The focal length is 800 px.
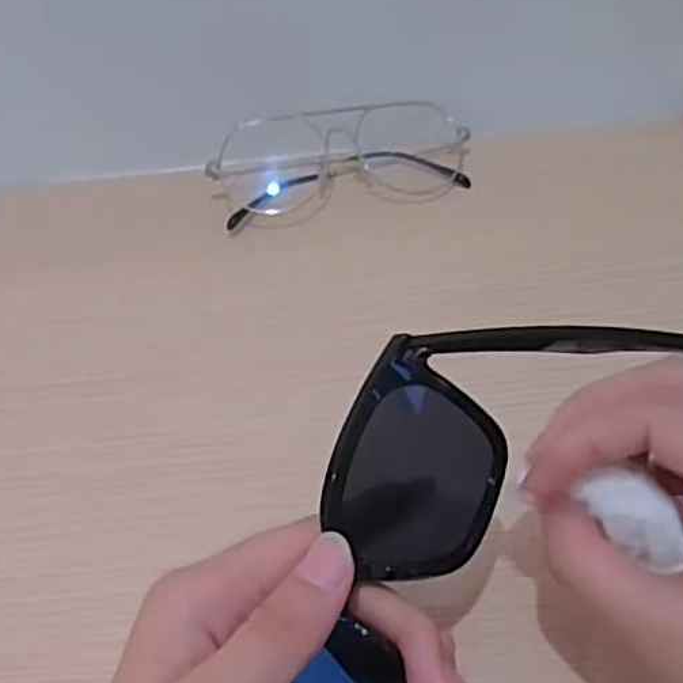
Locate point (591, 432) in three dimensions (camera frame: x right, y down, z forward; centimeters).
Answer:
(7.3, 2.7, 23.4)

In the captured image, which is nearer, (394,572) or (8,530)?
(394,572)

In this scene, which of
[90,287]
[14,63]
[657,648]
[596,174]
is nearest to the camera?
[657,648]

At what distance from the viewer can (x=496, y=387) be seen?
33.8 centimetres

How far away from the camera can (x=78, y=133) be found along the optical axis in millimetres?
854

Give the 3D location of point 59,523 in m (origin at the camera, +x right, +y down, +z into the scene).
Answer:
(-0.110, 0.071, 0.302)

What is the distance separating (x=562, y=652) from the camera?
0.854 ft

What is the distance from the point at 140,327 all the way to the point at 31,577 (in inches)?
4.92

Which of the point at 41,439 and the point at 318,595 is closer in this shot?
the point at 318,595

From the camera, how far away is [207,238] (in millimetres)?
400

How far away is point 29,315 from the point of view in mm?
361

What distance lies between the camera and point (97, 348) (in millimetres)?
358

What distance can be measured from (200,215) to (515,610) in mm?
248

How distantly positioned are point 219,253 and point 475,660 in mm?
226

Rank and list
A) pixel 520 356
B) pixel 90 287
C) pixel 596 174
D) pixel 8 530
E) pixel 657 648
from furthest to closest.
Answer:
pixel 596 174
pixel 90 287
pixel 520 356
pixel 8 530
pixel 657 648

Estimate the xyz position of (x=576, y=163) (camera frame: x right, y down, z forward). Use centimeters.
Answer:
(12.0, -9.0, 42.4)

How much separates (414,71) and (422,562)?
664mm

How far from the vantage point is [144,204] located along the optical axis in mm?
417

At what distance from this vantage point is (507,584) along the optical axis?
0.28 m

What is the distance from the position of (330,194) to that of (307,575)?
246mm

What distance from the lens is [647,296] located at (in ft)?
1.20

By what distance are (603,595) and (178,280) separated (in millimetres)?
246

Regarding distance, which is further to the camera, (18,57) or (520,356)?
(18,57)
